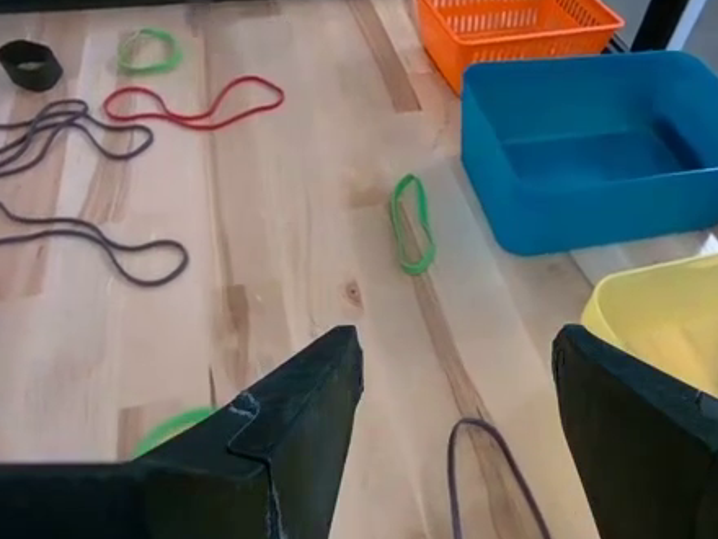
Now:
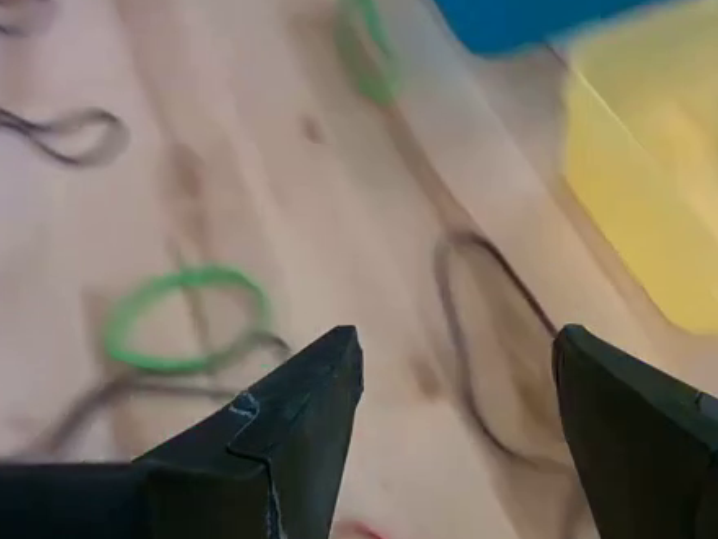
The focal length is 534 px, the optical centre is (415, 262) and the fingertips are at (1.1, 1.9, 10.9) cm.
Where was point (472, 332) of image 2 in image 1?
[468, 513]
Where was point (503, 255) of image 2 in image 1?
[507, 444]
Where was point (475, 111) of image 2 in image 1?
[499, 303]
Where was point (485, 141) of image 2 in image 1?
[504, 332]
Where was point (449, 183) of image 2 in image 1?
[467, 365]
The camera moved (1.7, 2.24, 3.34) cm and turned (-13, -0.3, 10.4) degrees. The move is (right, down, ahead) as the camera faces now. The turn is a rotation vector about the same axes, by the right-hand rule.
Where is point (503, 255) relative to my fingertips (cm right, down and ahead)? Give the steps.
In image 1: (507, 444)
Lens distortion: small
Without the rotation = (507, 444) rotated by (13, 0.3, -10.4) degrees = (525, 299)
Disparity in y = 299 - 255 = 44 px
Pixels from centre = 299 - 262 = 37 px
Depth = (focal length * move down - pixels from centre * move ahead) / disparity = (534 * 2.24 - 37 * 3.34) / 44 = (1196.16 - 123.58) / 44 = 1072.58 / 44 = 24.4 cm
Right of the camera = (x - centre x) * depth / focal length = (503 - 415) * 24.4 / 534 = 4.0 cm
Down from the camera = (y - centre y) * depth / focal length = (255 - 262) * 24.4 / 534 = -0.3 cm
Offset = (right, down, depth) - fingertips = (4.0, -0.3, 24.4) - (1.1, 1.9, 10.9) = (2.9, -2.2, 13.5) cm
If I closed now, would that point be between the fingertips? no
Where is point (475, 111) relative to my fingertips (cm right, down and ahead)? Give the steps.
In image 1: (499, 303)
Lens distortion: small
Without the rotation = (499, 303) rotated by (13, 0.3, -10.4) degrees = (498, 165)
Disparity in y = 165 - 111 = 54 px
Pixels from centre = 165 - 262 = -97 px
Depth = (focal length * move down - pixels from centre * move ahead) / disparity = (534 * 2.24 - (-97) * 3.34) / 54 = (1196.16 - (-323.98)) / 54 = 1520.14 / 54 = 28.2 cm
Right of the camera = (x - centre x) * depth / focal length = (475 - 415) * 28.2 / 534 = 3.2 cm
Down from the camera = (y - centre y) * depth / focal length = (111 - 262) * 28.2 / 534 = -8.0 cm
Offset = (right, down, depth) - fingertips = (3.2, -8.0, 28.2) - (1.1, 1.9, 10.9) = (2.1, -9.9, 17.3) cm
If I closed now, would that point be between the fingertips? no
